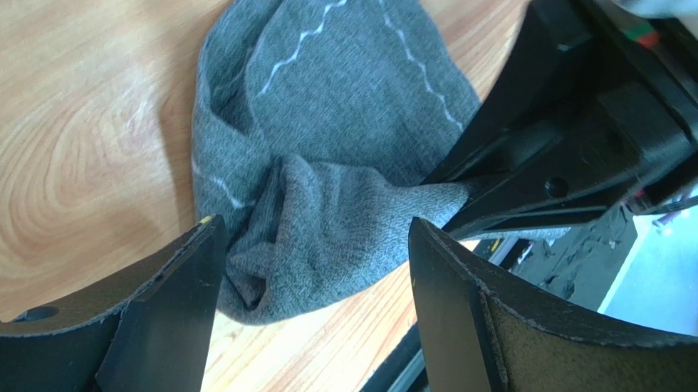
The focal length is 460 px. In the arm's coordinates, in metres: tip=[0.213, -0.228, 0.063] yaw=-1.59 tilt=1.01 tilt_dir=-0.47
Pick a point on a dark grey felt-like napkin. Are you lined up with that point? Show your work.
Dark grey felt-like napkin: at (338, 93)
Where the gripper would land if lowered vertically: (262, 219)
Offset right in the picture ~ 0.048 m
Offset up in the picture ~ 0.056 m
Picture right, in the arm's axes = (cos(yaw), sin(yaw)) = (cos(-1.59), sin(-1.59)) = (-0.019, -1.000)
Picture up, in the arm's axes = (-sin(yaw), cos(yaw)) = (1.000, -0.019)
Move = offset right * picture right + offset up * picture up = 0.048 * (-0.019, -1.000) + 0.056 * (1.000, -0.019) = (0.055, -0.049) m
New position = tip + move = (0.213, -0.228) + (0.055, -0.049) = (0.268, -0.277) m
Distance to move = sqrt(0.055**2 + (-0.049)**2) = 0.074 m
Lined up (within 0.02 m)? 0.074 >= 0.02, so no
